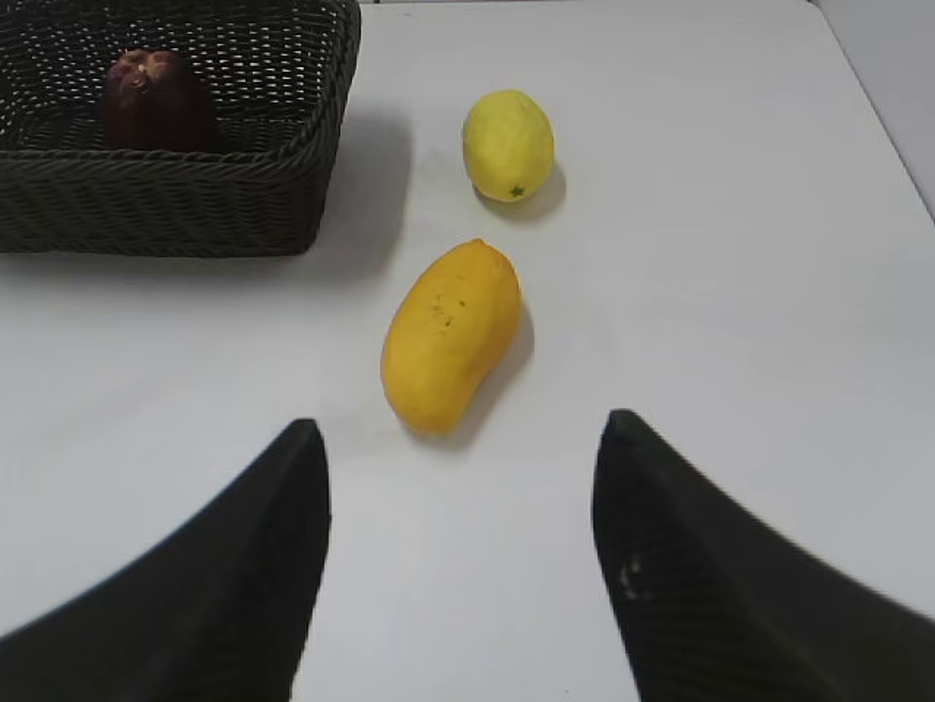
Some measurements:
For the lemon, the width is 58 mm.
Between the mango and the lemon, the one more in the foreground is the mango.
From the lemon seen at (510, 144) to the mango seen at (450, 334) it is 148 mm.
